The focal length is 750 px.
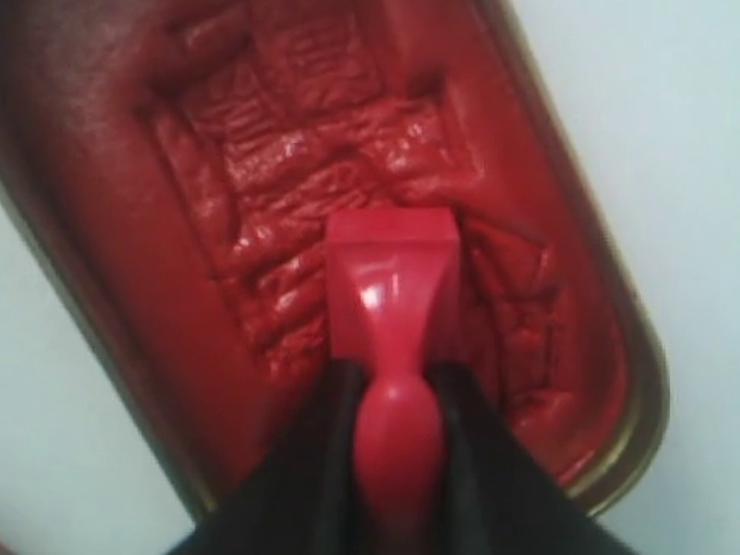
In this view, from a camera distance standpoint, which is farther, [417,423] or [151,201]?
[151,201]

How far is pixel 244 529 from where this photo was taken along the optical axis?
78mm

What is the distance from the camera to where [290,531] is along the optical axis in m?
0.078

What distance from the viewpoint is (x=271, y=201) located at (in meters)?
0.121

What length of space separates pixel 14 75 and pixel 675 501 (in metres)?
0.149

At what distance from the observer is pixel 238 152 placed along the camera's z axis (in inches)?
4.71

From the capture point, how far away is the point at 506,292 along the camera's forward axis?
12.7 centimetres

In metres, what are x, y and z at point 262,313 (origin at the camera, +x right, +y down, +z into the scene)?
(-0.017, 0.006, 0.123)

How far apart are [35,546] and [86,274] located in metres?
0.056

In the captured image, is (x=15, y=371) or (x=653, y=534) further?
(x=653, y=534)

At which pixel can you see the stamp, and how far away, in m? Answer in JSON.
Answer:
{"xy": [387, 274], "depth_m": 0.102}

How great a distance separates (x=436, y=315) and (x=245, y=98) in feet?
0.155

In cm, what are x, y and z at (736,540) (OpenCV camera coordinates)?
(7.8, 5.6, 16.2)

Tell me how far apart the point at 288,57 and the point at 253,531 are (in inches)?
2.89

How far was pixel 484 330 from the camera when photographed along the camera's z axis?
12.7 centimetres

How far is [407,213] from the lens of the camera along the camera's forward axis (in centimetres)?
11.5

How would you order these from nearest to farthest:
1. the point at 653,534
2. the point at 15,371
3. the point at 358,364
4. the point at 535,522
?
1. the point at 535,522
2. the point at 358,364
3. the point at 15,371
4. the point at 653,534

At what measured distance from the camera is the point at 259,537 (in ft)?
0.251
